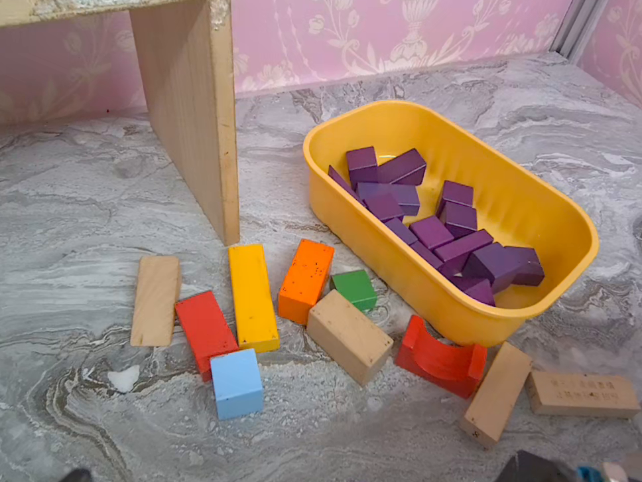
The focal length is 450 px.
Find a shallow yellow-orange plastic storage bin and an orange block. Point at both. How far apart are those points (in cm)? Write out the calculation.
Shallow yellow-orange plastic storage bin: pixel (529, 215), depth ≈ 41.7 cm
Orange block: pixel (312, 262), depth ≈ 36.1 cm
Offset across the image ≈ 20.5 cm
Depth offset = 41.7 - 36.1 = 5.6 cm
Distance = √(offset across the image² + depth offset²) = √(20.5² + 5.6²) = 21.3 cm
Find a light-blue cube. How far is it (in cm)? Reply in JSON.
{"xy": [237, 376], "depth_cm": 29.1}
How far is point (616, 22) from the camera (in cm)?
72.2
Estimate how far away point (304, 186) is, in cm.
46.9
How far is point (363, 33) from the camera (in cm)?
62.2
